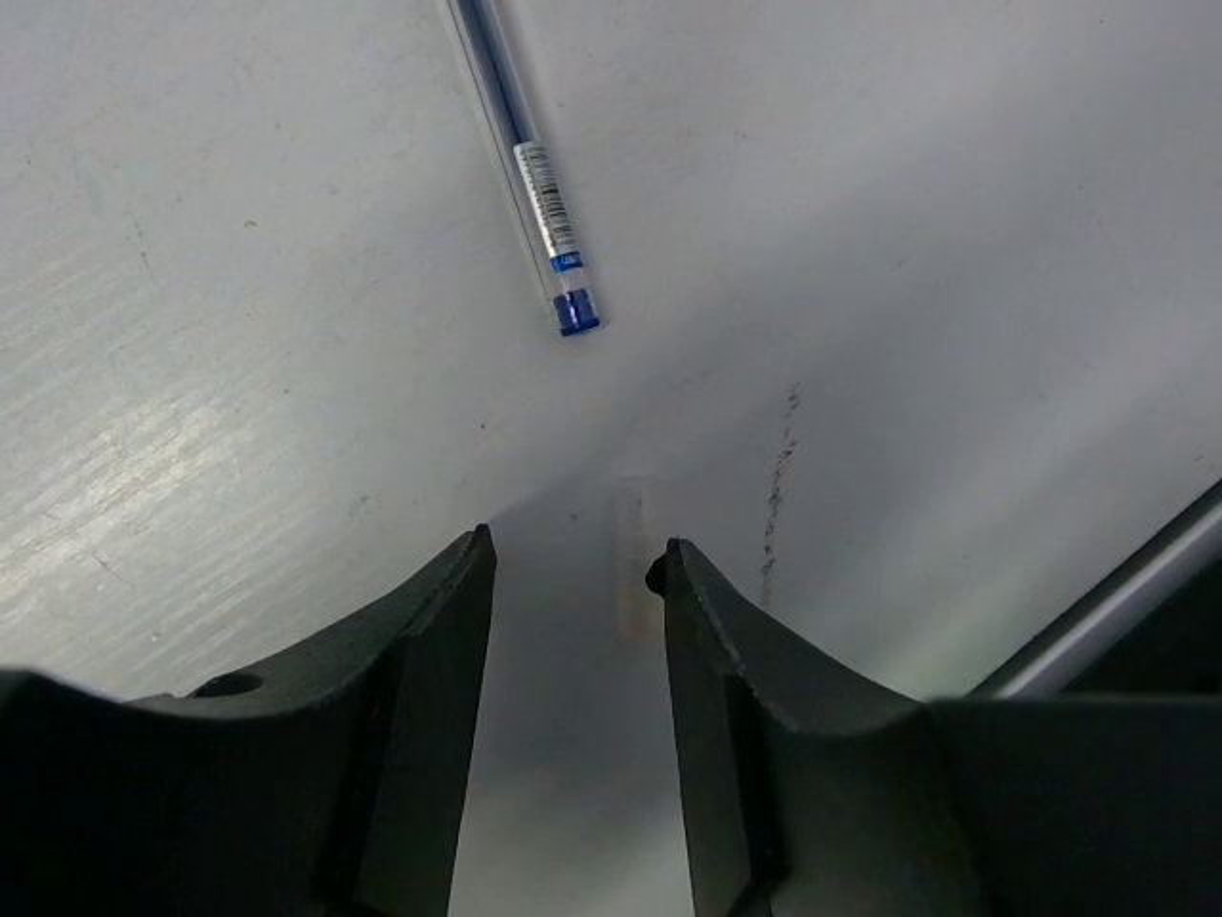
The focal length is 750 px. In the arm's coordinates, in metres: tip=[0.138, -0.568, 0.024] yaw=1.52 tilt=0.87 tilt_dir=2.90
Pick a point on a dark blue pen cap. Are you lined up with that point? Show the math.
Dark blue pen cap: at (575, 306)
Where the gripper would land, going straight down: (574, 548)
Offset right in the picture ≈ -0.001 m
Offset up in the picture ≈ 0.048 m
Picture right, in the arm's axes = (cos(yaw), sin(yaw)) = (cos(1.52), sin(1.52)) = (0.051, 0.999)
Picture up, in the arm's axes = (-sin(yaw), cos(yaw)) = (-0.999, 0.051)
Move = offset right · picture right + offset up · picture up = -0.001 · (0.051, 0.999) + 0.048 · (-0.999, 0.051) = (-0.048, 0.001) m
Goal = tip + move = (0.138, -0.568) + (-0.048, 0.001) = (0.090, -0.567) m
Distance to move = √((-0.048)² + 0.001²) = 0.048 m
Lined up (within 0.02 m)? 0.048 ≥ 0.02, so no
